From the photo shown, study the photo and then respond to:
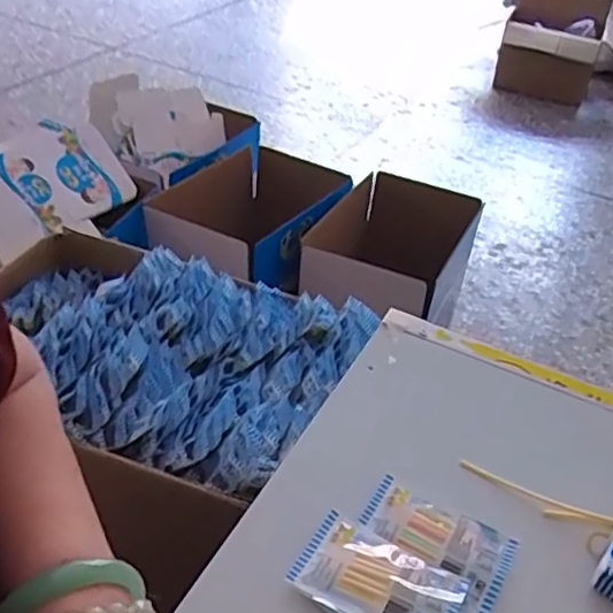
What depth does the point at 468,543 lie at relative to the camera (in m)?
0.450

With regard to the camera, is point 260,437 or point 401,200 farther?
point 401,200

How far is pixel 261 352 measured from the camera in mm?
737

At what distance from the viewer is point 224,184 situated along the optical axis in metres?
1.399

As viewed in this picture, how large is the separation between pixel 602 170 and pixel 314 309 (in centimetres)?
212.5

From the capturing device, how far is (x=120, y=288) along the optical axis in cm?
76.3

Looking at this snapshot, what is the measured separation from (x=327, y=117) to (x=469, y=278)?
1.096 meters

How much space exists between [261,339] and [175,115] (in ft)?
2.407

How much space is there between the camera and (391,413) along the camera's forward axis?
641 millimetres

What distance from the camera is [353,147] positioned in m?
2.579

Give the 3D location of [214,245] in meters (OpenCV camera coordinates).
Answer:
(-0.142, -0.093, 1.056)

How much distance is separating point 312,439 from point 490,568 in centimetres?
28.7

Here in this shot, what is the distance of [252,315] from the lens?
2.512 ft

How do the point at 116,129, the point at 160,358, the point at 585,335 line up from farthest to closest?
the point at 585,335 > the point at 116,129 > the point at 160,358

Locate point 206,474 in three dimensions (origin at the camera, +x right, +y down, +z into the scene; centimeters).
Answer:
(-9.3, 15.6, 61.7)

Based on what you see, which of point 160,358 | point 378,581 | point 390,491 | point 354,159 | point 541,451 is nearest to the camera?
point 378,581

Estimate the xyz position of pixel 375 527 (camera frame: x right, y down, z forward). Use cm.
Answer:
(4.8, 15.5, 45.9)

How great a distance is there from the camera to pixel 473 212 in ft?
4.130

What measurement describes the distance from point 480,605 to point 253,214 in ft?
3.590

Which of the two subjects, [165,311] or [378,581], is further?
[165,311]

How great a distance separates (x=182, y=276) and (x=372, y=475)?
321mm

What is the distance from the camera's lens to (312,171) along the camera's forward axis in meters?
1.309
